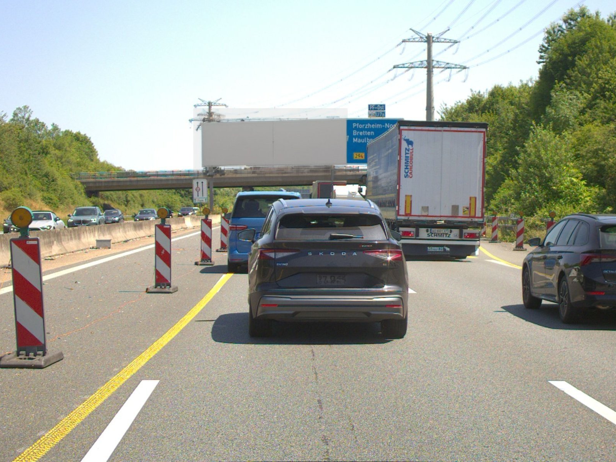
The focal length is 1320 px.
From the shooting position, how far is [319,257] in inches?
551

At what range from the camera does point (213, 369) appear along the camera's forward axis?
12363 mm

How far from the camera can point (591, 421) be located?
9.45 meters

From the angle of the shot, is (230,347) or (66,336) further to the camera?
(66,336)

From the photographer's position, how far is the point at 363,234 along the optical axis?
14.2m

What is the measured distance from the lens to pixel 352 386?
11.2 m

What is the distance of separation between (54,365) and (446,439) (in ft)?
16.3

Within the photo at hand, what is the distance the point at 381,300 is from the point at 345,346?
2.60 feet

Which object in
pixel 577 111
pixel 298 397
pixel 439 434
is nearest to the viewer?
pixel 439 434

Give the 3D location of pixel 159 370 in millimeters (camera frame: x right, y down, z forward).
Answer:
(-1384, 1287, 12293)

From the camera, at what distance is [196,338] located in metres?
15.2

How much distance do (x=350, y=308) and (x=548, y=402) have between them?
3.87 metres

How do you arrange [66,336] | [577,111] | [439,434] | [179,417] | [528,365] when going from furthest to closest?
[577,111], [66,336], [528,365], [179,417], [439,434]

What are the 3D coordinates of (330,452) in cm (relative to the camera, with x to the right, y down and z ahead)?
(14, 137, 821)

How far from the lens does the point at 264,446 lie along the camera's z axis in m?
8.44

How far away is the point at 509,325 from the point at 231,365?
5.49 meters

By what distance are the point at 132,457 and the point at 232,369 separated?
4.36 m

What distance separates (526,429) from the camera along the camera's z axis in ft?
30.0

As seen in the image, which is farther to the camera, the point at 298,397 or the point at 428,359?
the point at 428,359

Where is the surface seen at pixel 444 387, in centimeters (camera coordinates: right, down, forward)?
(115, 131, 1116)

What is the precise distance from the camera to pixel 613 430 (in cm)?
902

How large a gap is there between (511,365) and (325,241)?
8.17 feet

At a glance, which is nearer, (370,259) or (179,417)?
(179,417)
